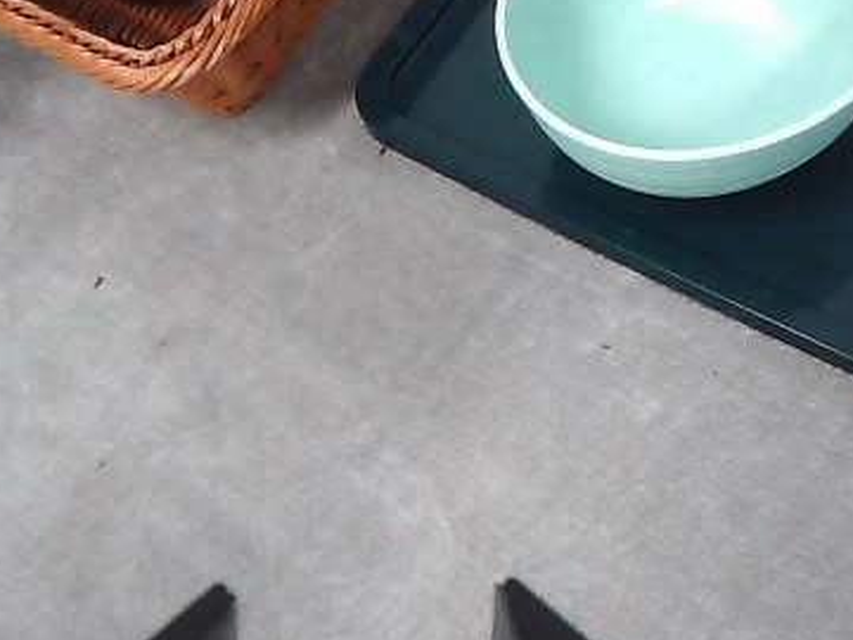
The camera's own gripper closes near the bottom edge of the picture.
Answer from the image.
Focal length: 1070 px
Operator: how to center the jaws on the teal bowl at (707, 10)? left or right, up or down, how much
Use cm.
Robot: 12.0 right, 5.1 up
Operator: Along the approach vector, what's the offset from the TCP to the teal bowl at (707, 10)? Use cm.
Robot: 28.5
